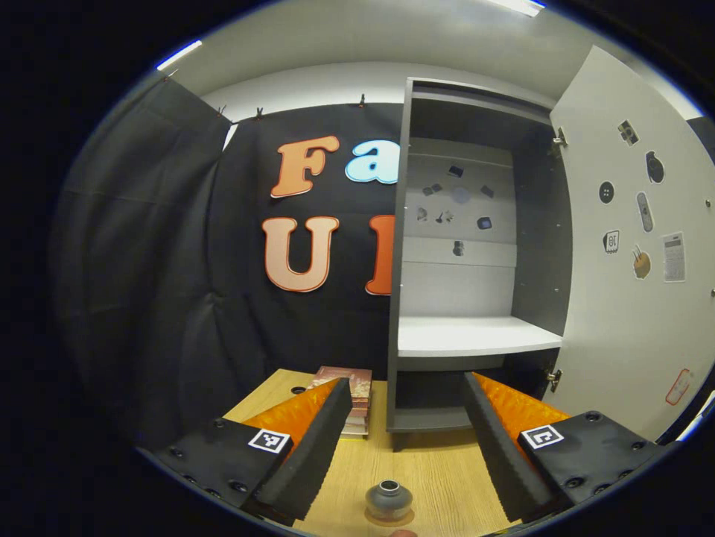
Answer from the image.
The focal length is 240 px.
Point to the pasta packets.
No pasta packets in view, so I can't say.
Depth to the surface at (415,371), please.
0.610 m.
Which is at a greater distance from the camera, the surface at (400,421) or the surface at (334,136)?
The surface at (334,136).
